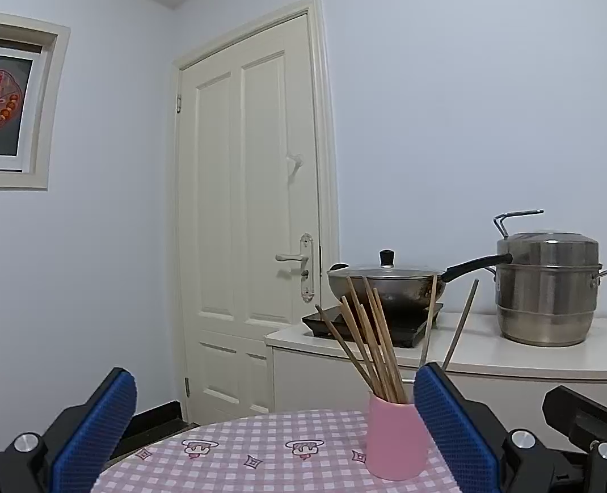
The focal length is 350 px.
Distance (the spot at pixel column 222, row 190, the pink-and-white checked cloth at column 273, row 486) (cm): 137.8
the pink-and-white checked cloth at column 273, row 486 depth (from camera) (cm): 34.4
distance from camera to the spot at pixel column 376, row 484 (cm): 34.2
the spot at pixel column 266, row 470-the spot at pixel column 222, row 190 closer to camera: spot at pixel column 266, row 470
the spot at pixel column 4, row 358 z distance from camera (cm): 100.2
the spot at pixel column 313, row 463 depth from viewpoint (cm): 39.5
